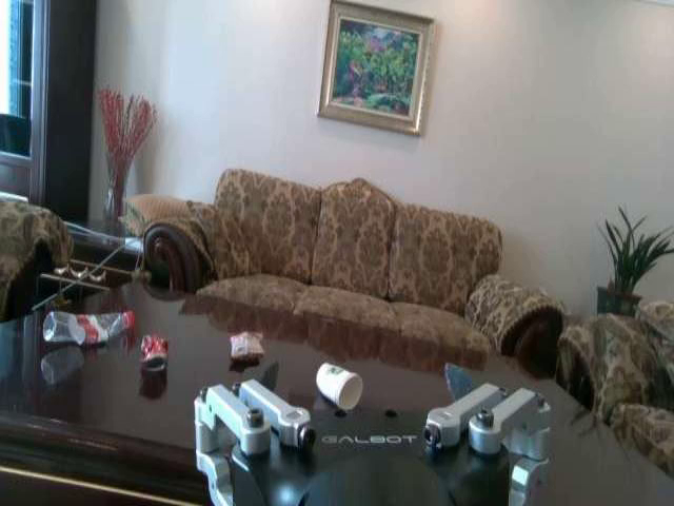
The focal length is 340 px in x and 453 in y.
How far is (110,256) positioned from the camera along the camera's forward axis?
1.926 metres

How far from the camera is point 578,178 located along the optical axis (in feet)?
8.662

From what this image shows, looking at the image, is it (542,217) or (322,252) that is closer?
(322,252)

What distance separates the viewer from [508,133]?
2.636 m

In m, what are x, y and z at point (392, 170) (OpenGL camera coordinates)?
(0.407, 0.509, -2.685)

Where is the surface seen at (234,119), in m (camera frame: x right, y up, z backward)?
(-0.838, 0.813, -2.702)

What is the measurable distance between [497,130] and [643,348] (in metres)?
1.583

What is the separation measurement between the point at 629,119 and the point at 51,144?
4257mm

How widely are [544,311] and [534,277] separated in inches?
41.95

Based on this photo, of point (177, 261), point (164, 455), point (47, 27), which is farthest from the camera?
point (47, 27)

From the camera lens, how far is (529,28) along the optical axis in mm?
2584

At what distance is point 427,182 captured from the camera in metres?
2.680

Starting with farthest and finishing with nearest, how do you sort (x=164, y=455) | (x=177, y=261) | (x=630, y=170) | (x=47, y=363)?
(x=630, y=170)
(x=177, y=261)
(x=47, y=363)
(x=164, y=455)

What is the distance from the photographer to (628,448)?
89.5 centimetres

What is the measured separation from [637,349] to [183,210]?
257.7 centimetres

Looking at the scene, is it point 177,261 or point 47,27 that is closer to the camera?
point 177,261

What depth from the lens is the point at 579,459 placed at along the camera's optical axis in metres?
0.804

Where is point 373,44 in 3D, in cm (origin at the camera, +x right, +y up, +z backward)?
(25.2, 121.3, -260.7)

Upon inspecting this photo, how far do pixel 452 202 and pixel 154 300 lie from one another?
2.157 m

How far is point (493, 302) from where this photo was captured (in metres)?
2.005

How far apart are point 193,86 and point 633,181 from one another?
3.481m

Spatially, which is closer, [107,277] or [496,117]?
[107,277]

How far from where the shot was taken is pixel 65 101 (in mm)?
2475
